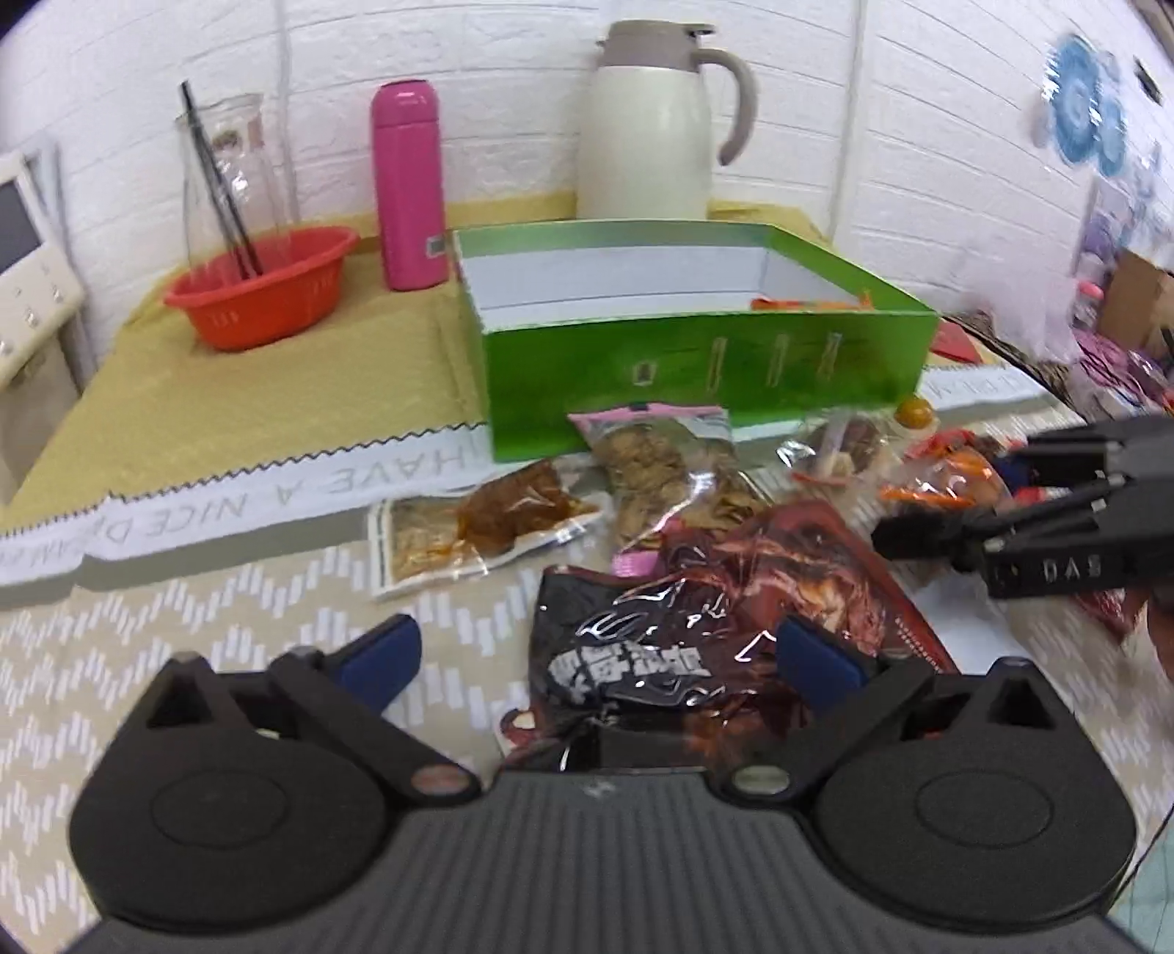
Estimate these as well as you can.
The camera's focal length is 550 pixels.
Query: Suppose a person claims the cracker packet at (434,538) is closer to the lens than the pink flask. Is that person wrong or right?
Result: right
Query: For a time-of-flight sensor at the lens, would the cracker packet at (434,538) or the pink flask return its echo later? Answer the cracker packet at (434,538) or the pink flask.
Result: the pink flask
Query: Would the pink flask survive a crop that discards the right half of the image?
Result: yes
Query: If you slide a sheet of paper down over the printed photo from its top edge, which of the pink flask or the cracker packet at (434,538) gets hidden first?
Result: the pink flask
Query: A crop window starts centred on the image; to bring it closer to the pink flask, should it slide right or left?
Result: left
